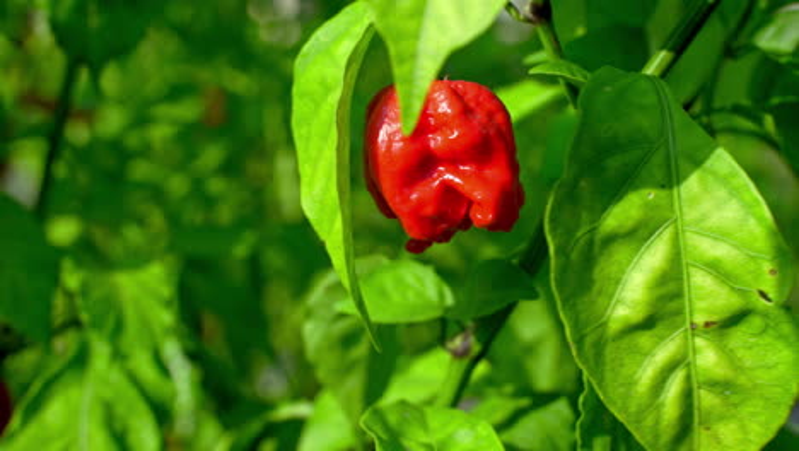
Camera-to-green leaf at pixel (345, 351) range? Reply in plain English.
Approximately 36.9 centimetres.

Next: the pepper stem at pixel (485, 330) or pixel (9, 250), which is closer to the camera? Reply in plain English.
The pepper stem at pixel (485, 330), I think.

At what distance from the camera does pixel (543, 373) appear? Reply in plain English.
Maybe 45.0 centimetres.

